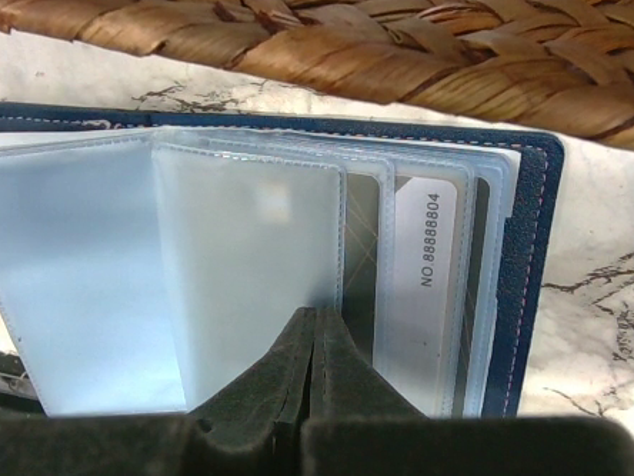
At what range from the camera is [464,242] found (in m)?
0.131

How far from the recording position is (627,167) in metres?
0.122

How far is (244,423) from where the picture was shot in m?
0.076

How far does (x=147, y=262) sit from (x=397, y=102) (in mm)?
120

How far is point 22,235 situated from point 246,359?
6.9cm

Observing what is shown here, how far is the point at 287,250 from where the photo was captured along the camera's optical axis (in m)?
0.147

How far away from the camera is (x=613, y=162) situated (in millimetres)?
123

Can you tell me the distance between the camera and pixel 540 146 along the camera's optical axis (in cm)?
12.2

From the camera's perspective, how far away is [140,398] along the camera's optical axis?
18.1cm

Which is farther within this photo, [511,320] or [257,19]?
[511,320]

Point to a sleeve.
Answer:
[246, 259]

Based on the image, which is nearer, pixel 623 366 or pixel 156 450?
pixel 156 450

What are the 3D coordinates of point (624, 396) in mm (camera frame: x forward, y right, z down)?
(147, 84, 43)

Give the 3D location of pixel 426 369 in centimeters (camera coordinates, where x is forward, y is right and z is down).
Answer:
(15.0, 3.0, 3.5)

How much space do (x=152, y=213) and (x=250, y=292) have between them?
34mm

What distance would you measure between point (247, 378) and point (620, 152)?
9.4 cm

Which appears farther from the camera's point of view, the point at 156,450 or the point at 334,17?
the point at 334,17

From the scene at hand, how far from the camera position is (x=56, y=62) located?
0.152m
